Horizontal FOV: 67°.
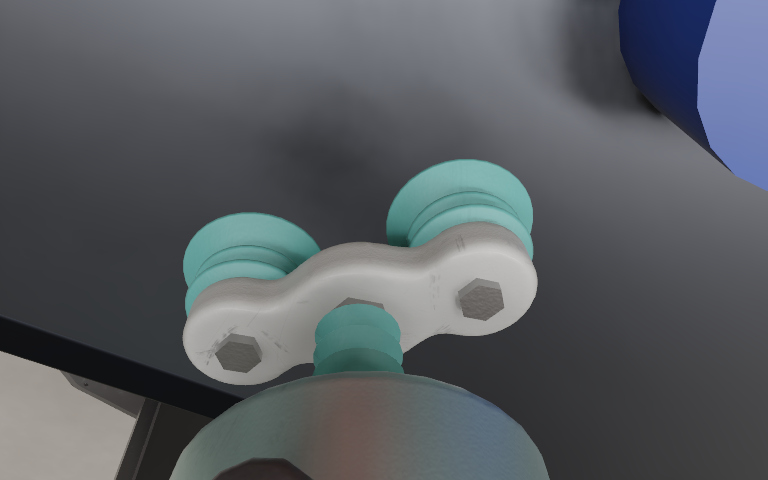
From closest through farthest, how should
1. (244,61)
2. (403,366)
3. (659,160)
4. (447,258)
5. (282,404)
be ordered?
1. (282,404)
2. (447,258)
3. (244,61)
4. (659,160)
5. (403,366)

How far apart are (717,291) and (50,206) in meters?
0.264

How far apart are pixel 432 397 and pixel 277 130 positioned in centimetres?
14.8

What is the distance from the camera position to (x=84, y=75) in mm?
184

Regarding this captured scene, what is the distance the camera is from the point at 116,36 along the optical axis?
0.583ft

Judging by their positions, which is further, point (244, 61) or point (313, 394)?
point (244, 61)

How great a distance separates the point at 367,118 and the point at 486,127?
4.1 centimetres

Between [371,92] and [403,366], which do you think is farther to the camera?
[403,366]

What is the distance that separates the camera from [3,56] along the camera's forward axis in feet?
0.588

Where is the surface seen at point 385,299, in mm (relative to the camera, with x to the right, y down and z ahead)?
(0, 11, 110)

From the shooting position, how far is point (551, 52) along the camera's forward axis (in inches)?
7.36

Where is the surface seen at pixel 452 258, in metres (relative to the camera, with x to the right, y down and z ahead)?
(0.012, 0.003, 0.106)

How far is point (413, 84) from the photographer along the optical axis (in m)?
0.191

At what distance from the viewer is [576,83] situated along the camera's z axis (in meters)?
0.193

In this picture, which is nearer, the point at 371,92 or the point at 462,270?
the point at 462,270

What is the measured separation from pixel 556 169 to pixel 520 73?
0.039 meters

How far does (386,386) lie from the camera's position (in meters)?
0.066

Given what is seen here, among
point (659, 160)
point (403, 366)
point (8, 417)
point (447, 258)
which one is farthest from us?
point (8, 417)

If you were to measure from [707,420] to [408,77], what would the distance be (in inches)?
9.27

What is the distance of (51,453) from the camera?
5.303 feet

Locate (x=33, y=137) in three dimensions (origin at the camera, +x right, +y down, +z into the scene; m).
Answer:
(-0.116, -0.034, 0.194)

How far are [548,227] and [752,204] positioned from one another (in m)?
0.078

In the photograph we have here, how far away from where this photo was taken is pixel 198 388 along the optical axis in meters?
0.263
